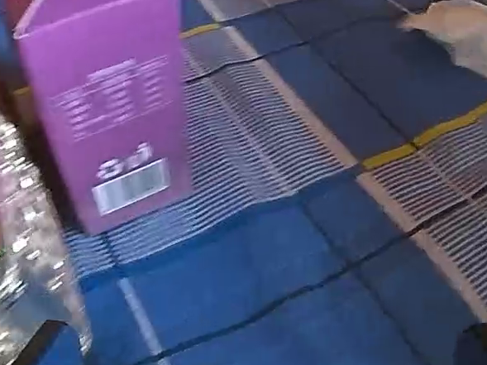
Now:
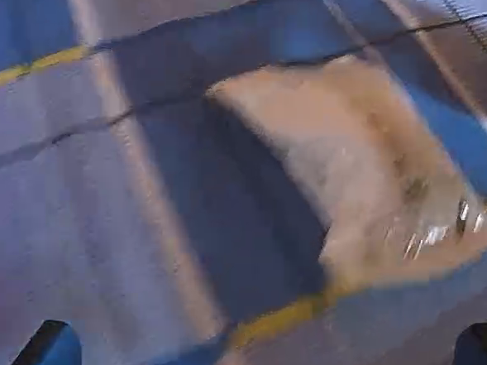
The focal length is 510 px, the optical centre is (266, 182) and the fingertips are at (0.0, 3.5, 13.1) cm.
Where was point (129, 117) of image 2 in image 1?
[260, 59]
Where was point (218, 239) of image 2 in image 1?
[340, 117]
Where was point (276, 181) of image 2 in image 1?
[370, 86]
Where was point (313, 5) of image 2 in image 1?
out of view
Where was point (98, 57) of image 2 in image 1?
[228, 27]
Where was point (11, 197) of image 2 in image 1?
[188, 106]
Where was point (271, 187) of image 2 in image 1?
[368, 89]
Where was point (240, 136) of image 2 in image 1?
[339, 64]
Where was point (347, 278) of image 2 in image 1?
[430, 131]
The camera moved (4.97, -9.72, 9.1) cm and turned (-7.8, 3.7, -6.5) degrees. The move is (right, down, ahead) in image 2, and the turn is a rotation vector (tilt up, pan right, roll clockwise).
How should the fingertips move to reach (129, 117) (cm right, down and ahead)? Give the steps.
Same point in image 1: (260, 59)
Lens distortion: small
With the camera's turn undone = (260, 59) rotated by (7.8, -3.7, 6.5) degrees = (245, -19)
Parallax in y = -19 - 117 = -136 px
Pixels from centre = -19 - 182 = -201 px
Depth = (focal length · move down - pixels from centre · move ahead) / parallax = (510 · (-9.72) - (-201) · 9.1) / (-136) = (-4957.2 - (-1829.1)) / (-136) = -3128.1 / (-136) = 23.0 cm
Right of the camera ≈ -6.4 cm
Down from the camera ≈ -3.0 cm
From the fingertips = (right, down, depth) - fingertips = (-6.4, -3.0, 23.0) - (0.0, 3.5, 13.1) = (-6.4, -6.5, 9.9) cm
Between the fingers? no
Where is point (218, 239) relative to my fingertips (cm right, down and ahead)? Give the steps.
Same point in image 1: (340, 117)
Lens distortion: small
With the camera's turn undone = (340, 117) rotated by (7.8, -3.7, 6.5) degrees = (319, 53)
Parallax in y = 53 - 239 = -186 px
Pixels from centre = 53 - 182 = -129 px
Depth = (focal length · move down - pixels from centre · move ahead) / parallax = (510 · (-9.72) - (-129) · 9.1) / (-186) = (-4957.2 - (-1173.9)) / (-186) = -3783.3 / (-186) = 20.3 cm
Right of the camera = (x - centre x) · depth / focal length = (218 - 266) · 20.3 / 510 = -1.9 cm
Down from the camera = (y - centre y) · depth / focal length = (239 - 182) · 20.3 / 510 = 2.3 cm
From the fingertips = (right, down, depth) - fingertips = (-1.9, 2.3, 20.3) - (0.0, 3.5, 13.1) = (-1.9, -1.2, 7.2) cm
Between the fingers? no
